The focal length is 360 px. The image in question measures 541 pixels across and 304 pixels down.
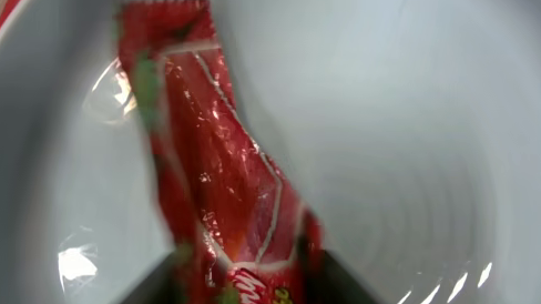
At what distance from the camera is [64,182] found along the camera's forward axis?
9.4 cm

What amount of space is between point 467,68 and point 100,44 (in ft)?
0.333

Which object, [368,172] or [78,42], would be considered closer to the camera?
[78,42]

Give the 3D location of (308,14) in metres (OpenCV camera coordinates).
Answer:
(0.011, -0.038, 0.099)

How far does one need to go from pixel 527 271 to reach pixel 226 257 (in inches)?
3.42

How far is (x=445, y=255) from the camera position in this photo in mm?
111

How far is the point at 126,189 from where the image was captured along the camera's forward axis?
0.096m

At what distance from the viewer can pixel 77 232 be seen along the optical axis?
0.315ft

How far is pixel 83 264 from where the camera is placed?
97mm

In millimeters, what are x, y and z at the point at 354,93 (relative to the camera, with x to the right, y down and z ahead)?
(24, -17, 105)

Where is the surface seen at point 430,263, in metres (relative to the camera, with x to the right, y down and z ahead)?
(0.048, 0.033, 0.111)

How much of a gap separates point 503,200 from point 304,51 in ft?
0.241

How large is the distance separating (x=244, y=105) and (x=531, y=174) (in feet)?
0.280

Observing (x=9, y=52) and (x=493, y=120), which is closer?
(x=9, y=52)

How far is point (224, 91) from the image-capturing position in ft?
0.308

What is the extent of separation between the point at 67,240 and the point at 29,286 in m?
0.015

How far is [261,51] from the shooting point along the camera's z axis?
0.099 metres

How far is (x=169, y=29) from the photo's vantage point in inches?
3.60

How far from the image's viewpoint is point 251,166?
9.0 cm

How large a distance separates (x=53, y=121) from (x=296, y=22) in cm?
7.0

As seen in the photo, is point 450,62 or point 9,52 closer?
point 9,52
